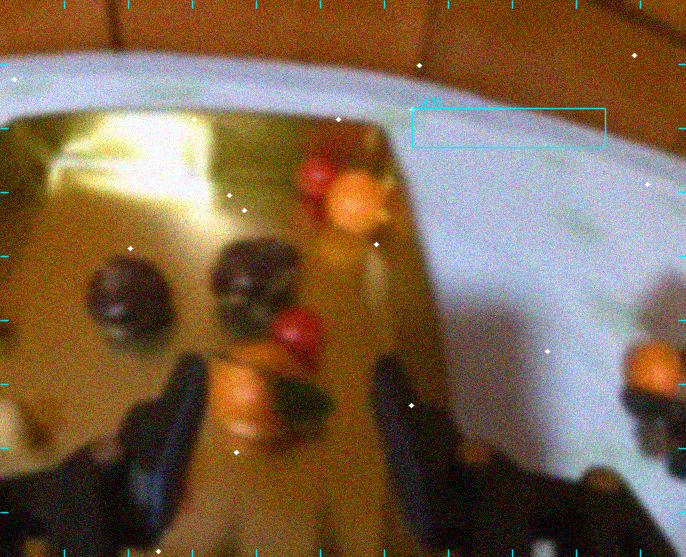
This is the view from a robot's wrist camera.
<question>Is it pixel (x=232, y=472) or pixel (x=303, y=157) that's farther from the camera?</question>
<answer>Pixel (x=303, y=157).</answer>
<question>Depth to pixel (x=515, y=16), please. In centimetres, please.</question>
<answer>41.3 centimeters.</answer>
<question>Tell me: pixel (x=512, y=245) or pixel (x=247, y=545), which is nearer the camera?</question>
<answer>Pixel (x=247, y=545).</answer>
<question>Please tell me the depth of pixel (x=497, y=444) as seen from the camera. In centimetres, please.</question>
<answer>21.2 centimeters.</answer>
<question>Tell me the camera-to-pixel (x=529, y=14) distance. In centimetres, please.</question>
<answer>40.9 centimeters.</answer>
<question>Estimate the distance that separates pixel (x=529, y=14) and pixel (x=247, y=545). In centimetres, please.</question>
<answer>53.1 centimeters.</answer>
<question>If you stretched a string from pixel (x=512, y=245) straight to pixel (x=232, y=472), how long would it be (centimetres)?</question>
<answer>24.2 centimeters.</answer>
